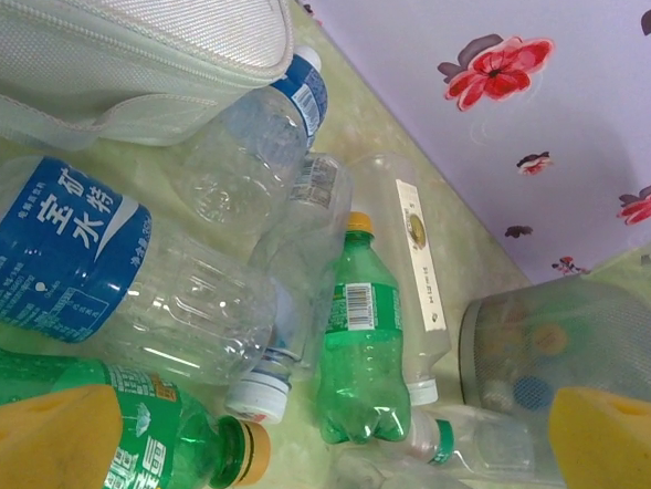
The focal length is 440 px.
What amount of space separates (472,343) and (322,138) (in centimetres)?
27.4

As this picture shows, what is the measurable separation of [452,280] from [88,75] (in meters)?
0.437

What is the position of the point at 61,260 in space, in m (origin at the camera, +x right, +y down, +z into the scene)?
(-0.091, 0.006, 0.148)

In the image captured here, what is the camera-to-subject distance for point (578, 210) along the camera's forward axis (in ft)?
2.094

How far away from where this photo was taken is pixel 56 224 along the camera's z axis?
0.485 feet

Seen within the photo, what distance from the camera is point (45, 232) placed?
0.476 feet

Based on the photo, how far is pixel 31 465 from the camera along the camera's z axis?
0.067 m

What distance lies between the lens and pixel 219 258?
0.675 ft

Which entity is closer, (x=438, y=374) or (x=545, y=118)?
(x=438, y=374)

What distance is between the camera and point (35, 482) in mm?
68

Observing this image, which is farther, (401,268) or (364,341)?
(401,268)

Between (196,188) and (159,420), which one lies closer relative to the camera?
(159,420)

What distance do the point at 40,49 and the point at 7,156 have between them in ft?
0.218

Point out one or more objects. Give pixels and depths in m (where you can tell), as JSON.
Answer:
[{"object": "big clear bottle", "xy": [85, 258]}, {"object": "green bottle", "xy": [140, 457], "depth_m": 0.151}]

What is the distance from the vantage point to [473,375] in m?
0.456

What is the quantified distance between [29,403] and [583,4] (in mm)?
527

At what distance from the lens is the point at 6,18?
140 millimetres

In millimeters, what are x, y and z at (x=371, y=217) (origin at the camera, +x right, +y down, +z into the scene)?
(38, -22, 352)
